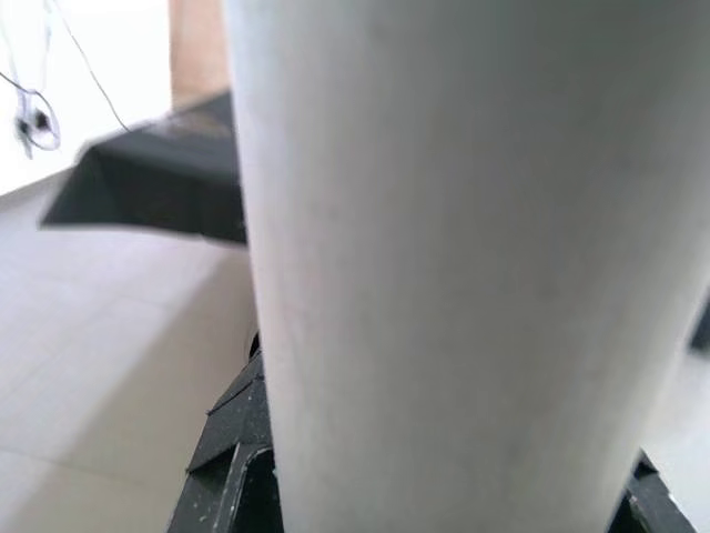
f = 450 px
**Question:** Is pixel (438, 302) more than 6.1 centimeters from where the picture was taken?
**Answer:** no

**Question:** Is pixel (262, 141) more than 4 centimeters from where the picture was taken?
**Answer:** yes

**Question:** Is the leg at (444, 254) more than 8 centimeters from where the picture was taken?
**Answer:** no

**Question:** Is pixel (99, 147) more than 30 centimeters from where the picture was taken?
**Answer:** yes

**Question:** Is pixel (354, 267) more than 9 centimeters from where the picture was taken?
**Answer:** no

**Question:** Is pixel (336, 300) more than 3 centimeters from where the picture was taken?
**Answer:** yes

